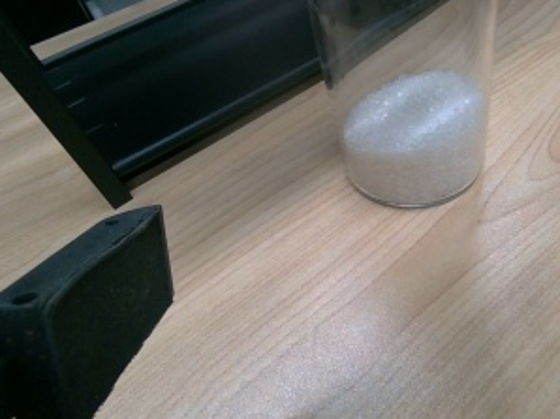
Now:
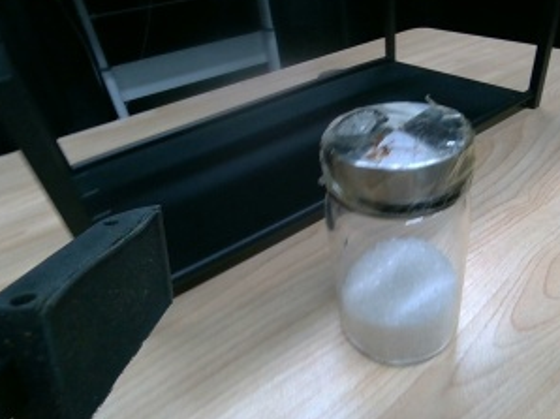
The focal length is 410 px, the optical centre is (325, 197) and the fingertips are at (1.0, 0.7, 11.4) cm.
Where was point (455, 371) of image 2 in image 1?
[484, 207]
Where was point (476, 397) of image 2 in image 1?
[510, 230]
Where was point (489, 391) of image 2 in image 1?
[525, 223]
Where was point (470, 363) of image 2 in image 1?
[502, 198]
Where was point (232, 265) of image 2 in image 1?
[222, 135]
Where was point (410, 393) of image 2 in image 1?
[431, 234]
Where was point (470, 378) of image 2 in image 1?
[502, 212]
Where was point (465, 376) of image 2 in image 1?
[495, 211]
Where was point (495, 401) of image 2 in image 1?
[533, 232]
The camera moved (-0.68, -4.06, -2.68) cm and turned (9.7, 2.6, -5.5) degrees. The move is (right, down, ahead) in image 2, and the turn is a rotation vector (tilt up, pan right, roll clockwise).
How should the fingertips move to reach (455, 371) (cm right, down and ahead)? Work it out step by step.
In image 1: (484, 207)
Lens distortion: small
Corrected for the turn = (484, 207) rotated by (-9.7, -2.6, 5.5) degrees = (461, 291)
Shift in y = 291 - 371 = -80 px
Pixels from centre = 291 - 197 = 94 px
Depth = (focal length * move down - pixels from centre * move ahead) / shift = (410 * (-4.06) - 94 * (-2.68)) / (-80) = (-1664.6 - (-251.92)) / (-80) = -1412.68 / (-80) = 17.7 cm
Right of the camera = (x - centre x) * depth / focal length = (455 - 325) * 17.7 / 410 = 5.6 cm
Down from the camera = (y - centre y) * depth / focal length = (371 - 197) * 17.7 / 410 = 7.5 cm
From the fingertips = (right, down, depth) - fingertips = (5.6, 7.5, 17.7) - (1.0, 0.7, 11.4) = (4.6, 6.8, 6.3) cm
If I closed now, would that point be between the fingertips? no
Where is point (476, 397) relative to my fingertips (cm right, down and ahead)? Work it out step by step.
In image 1: (510, 230)
Lens distortion: small
Corrected for the turn = (510, 230) rotated by (-9.7, -2.6, 5.5) degrees = (486, 317)
Shift in y = 317 - 397 = -80 px
Pixels from centre = 317 - 197 = 120 px
Depth = (focal length * move down - pixels from centre * move ahead) / shift = (410 * (-4.06) - 120 * (-2.68)) / (-80) = (-1664.6 - (-321.6)) / (-80) = -1343 / (-80) = 16.8 cm
Right of the camera ≈ 6.3 cm
Down from the camera ≈ 8.3 cm
From the fingertips = (right, down, depth) - fingertips = (6.3, 8.3, 16.8) - (1.0, 0.7, 11.4) = (5.3, 7.6, 5.4) cm
If I closed now, would that point be between the fingertips? no
